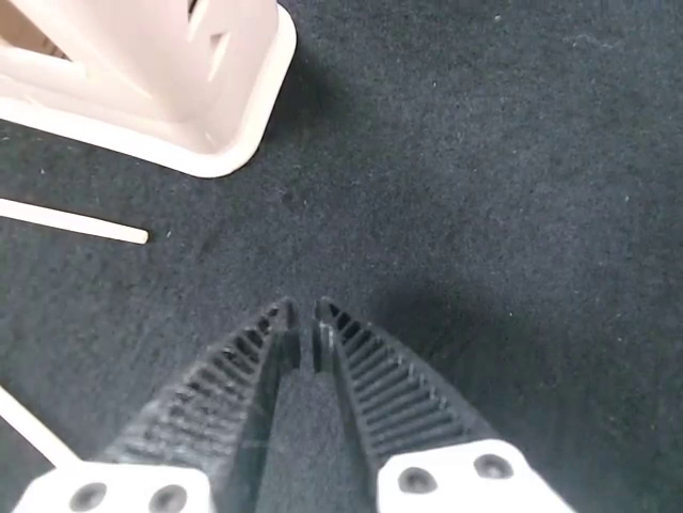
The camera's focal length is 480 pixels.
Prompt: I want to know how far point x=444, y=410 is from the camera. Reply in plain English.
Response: The camera's distance to point x=444, y=410 comes out to 95 mm.

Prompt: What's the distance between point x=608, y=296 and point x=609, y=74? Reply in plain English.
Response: The distance separating point x=608, y=296 and point x=609, y=74 is roughly 79 mm.

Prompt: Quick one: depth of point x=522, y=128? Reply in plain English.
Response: Point x=522, y=128 appears at a camera distance of 169 mm.

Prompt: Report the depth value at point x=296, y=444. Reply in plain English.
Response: Along the camera's viewing axis, point x=296, y=444 is 153 mm out.

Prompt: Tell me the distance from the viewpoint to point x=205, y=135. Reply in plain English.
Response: The z-distance from the camera to point x=205, y=135 is 157 mm.

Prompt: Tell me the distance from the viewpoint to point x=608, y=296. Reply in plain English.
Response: The camera is separated from point x=608, y=296 by 155 mm.

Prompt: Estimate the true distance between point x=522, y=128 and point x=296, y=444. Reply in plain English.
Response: The segment joining point x=522, y=128 and point x=296, y=444 has a length of 131 mm.

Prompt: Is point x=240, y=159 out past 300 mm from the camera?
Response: no

